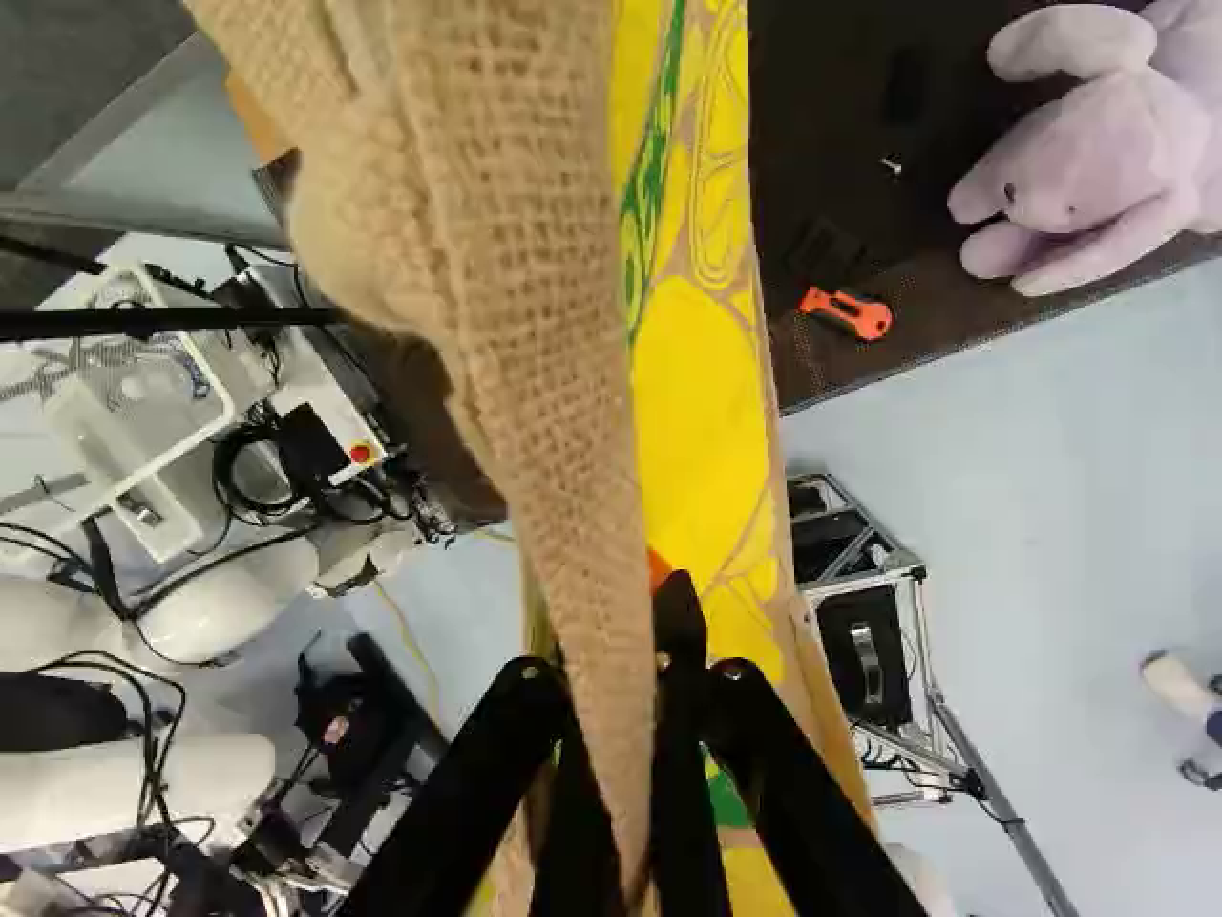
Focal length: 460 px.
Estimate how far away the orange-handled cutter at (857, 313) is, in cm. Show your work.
True size ≈ 9.9 cm
Opposite edges: (809, 291), (888, 328)
Size in pixels = √((888 − 809)² + (328 − 291)²) = 87 px
Depth = focal length × true size / size in pixels = 460 × 9.9 / 87 = 52.3 cm
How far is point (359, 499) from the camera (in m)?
0.825
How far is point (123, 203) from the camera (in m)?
0.658
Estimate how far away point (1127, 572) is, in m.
1.206
